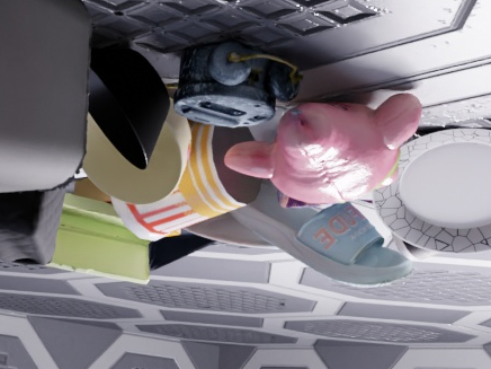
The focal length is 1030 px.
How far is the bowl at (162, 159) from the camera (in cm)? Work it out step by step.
Opposite edges: (83, 158), (188, 158)
Actual span: about 10.1 cm
Apparent span = 188 - 83 = 105 px
Depth = focal length * actual span / apparent span = 1030 * 10.1 / 105 = 99.1 cm
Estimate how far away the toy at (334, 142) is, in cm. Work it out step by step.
Opposite edges: (225, 153), (413, 135)
Actual span: about 17.5 cm
Apparent span = sqrt((413 - 225)^2 + (153 - 135)^2) = 189 px
Depth = focal length * actual span / apparent span = 1030 * 17.5 / 189 = 95.4 cm
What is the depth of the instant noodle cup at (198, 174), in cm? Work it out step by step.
Opposite edges: (130, 230), (256, 179)
Actual span: about 14.2 cm
Apparent span = sqrt((256 - 130)^2 + (230 - 179)^2) = 136 px
Depth = focal length * actual span / apparent span = 1030 * 14.2 / 136 = 107.5 cm
